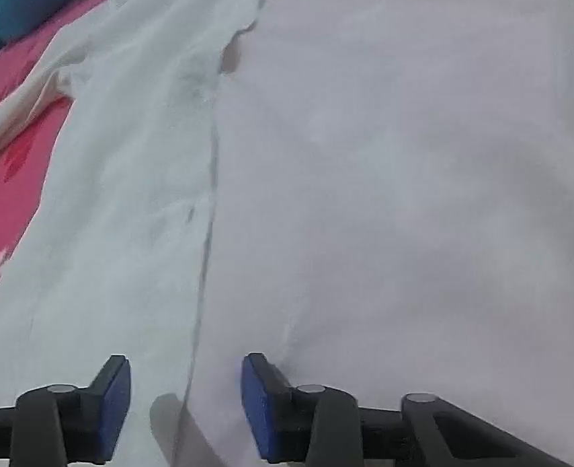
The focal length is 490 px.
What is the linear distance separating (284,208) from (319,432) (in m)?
0.110

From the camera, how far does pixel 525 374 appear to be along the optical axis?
4.31 inches

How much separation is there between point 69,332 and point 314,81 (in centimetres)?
15.9

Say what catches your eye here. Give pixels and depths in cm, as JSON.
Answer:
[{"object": "white shirt", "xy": [427, 136], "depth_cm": 16.3}]

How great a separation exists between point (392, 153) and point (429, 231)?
3.6 centimetres

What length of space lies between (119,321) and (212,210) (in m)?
0.060

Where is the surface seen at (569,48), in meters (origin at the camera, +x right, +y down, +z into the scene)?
(0.096, -0.060, 0.139)

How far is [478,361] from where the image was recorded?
11.8 cm

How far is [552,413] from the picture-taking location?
101mm

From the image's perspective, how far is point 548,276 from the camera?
0.382ft

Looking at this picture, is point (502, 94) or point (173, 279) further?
point (173, 279)

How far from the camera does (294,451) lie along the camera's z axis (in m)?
0.096

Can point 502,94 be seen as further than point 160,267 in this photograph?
No

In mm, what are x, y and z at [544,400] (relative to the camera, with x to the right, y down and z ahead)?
(63, 38, 104)

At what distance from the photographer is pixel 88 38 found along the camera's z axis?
391mm

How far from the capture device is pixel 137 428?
0.164 m

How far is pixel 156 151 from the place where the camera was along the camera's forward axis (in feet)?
0.829

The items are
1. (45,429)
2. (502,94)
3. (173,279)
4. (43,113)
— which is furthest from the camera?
(43,113)
